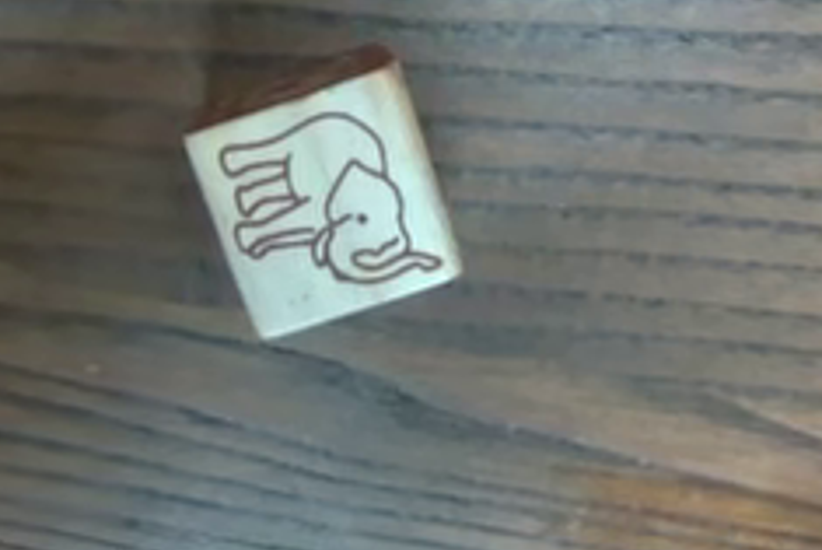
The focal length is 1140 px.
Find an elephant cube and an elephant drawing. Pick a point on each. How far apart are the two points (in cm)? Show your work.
Elephant cube: pixel (309, 155), depth: about 14.9 cm
Elephant drawing: pixel (337, 222), depth: about 15.1 cm
Difference in the image plane: about 0.9 cm
Depth difference = 15.1 - 14.9 = 0.2 cm
Total distance = sqrt(difference in the image plane^2 + depth difference^2) = sqrt(0.9^2 + 0.2^2) = 0.9 cm
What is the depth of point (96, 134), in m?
0.18
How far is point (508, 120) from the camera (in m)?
0.18
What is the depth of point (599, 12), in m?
0.17
